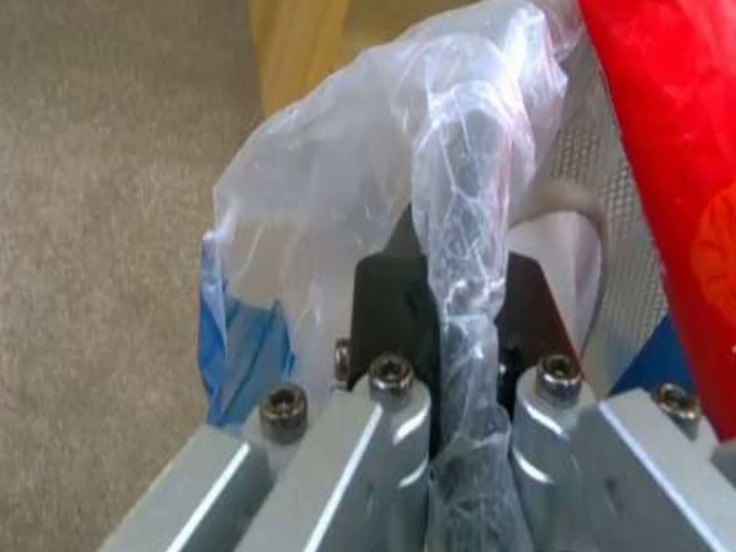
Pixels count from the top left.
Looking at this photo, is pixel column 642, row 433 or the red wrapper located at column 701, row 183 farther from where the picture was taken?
the red wrapper located at column 701, row 183
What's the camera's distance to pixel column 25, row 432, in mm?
around 405 millimetres
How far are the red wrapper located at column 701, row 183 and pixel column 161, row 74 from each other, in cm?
around 63.4 centimetres
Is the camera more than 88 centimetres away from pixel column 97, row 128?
no
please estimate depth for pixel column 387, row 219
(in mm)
around 131 millimetres
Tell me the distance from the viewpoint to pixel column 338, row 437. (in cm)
around 8.0 centimetres
